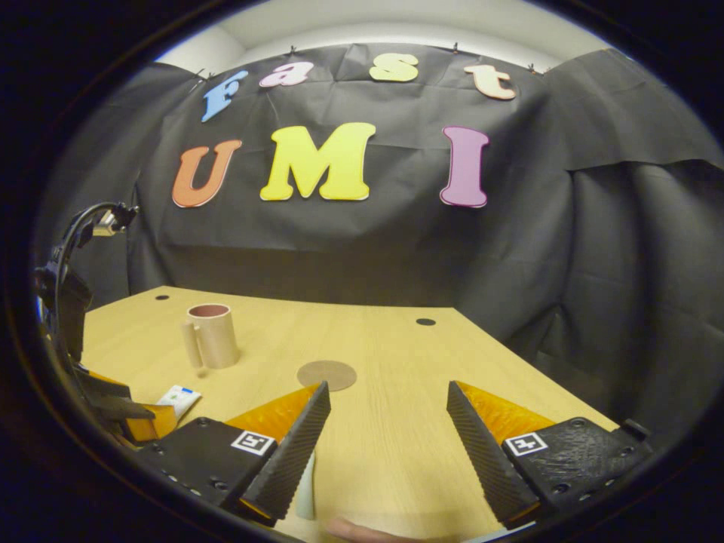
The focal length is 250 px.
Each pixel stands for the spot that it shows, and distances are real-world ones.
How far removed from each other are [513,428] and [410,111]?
93.4 cm

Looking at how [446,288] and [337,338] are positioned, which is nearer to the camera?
[337,338]

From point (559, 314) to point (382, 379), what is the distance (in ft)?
2.32

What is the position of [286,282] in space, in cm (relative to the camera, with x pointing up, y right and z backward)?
(-3.8, -24.1, -74.7)

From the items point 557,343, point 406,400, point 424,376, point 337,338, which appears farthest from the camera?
point 557,343

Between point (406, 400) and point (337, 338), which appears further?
point (337, 338)

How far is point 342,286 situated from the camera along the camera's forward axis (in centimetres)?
74.7

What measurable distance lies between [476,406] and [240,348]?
414 mm

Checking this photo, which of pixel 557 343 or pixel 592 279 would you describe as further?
pixel 557 343

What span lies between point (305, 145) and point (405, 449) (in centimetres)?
89.9

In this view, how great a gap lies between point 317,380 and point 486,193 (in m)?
0.71

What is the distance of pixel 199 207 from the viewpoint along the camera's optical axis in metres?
0.70

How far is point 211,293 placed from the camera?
0.71m

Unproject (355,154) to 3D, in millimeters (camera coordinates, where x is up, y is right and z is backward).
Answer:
(421, -31, -689)

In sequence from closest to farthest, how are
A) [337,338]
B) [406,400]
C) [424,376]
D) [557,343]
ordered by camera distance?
[406,400] < [424,376] < [337,338] < [557,343]

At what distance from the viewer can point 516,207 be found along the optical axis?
0.63 metres

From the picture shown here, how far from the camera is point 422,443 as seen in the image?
188 millimetres

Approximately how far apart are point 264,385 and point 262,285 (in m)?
0.51

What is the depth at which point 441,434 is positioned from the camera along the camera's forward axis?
199 millimetres

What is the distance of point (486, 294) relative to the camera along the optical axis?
0.69 m

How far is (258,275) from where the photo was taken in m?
0.74

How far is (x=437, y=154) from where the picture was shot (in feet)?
2.12

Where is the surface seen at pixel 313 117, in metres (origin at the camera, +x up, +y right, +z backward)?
(0.630, -0.198, -0.694)
